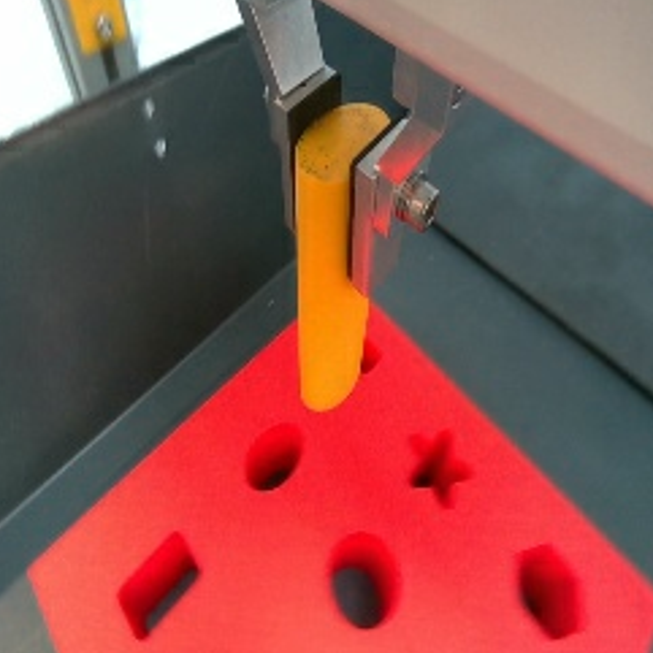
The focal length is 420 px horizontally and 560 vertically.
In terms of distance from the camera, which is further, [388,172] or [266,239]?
[266,239]

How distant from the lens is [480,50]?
0.228 ft

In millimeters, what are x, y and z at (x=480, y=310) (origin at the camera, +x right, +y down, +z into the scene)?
(134, -11, 370)

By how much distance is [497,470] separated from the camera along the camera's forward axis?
245 millimetres

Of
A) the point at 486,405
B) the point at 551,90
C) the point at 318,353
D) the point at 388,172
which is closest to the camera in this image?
the point at 551,90

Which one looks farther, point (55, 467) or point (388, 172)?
point (55, 467)

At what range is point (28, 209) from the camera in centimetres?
22.4

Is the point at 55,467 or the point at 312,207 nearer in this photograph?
the point at 312,207

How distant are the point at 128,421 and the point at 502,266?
324mm

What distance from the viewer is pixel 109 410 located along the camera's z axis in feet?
0.952

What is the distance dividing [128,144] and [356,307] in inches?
7.09

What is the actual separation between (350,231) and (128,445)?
8.96 inches

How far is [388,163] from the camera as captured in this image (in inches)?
4.31

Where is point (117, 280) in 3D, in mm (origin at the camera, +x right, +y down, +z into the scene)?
(-136, -23, 271)

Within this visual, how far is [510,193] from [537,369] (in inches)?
4.71

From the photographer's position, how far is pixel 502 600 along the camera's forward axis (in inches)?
8.34

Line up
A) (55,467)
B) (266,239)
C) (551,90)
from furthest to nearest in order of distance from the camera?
(266,239)
(55,467)
(551,90)

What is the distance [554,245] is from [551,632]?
0.232 meters

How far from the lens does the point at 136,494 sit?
0.223m

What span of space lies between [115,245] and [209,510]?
0.139 m

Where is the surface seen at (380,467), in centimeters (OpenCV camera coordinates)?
(3.1, 6.0, 24.1)

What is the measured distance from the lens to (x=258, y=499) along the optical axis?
227 millimetres

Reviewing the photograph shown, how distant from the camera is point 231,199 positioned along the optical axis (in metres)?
0.316
